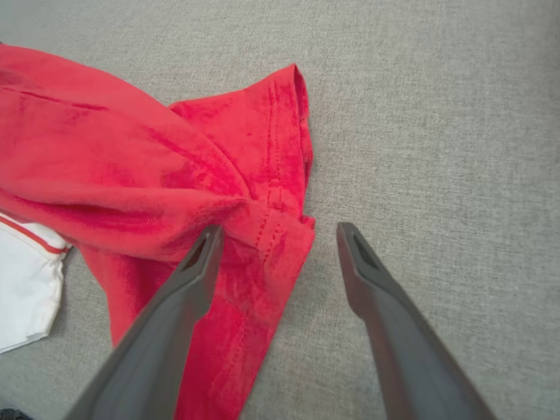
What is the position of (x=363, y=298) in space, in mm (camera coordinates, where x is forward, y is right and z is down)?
(79, 23, 24)

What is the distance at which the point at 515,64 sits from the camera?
0.481 ft

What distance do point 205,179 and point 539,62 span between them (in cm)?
17.8

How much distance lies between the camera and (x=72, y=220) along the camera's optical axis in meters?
0.125

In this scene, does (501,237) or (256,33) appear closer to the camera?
(501,237)

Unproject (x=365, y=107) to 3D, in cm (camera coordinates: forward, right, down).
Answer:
(15.5, 4.6, -5.5)

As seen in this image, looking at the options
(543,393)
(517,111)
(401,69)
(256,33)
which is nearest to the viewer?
(543,393)

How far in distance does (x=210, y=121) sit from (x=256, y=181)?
0.052 meters

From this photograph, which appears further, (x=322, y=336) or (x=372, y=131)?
(x=372, y=131)

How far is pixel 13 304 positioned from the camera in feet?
0.540

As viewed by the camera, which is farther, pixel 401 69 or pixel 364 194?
pixel 401 69

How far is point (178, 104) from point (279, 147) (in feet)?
0.240

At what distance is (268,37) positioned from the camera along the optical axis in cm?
19.2

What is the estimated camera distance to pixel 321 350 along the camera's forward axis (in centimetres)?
12.1

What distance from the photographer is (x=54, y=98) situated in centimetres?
13.7

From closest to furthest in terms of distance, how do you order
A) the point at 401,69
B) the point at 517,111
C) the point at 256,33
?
the point at 517,111 < the point at 401,69 < the point at 256,33

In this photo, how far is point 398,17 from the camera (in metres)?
0.177

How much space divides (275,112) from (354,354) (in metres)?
0.118

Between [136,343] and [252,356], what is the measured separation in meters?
0.075

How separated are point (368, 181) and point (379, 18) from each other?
115 mm

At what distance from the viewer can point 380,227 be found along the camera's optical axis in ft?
0.431

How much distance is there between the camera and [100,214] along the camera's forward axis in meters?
0.125

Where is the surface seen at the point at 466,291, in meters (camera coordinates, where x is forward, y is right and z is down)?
(0.117, 0.075, 0.033)
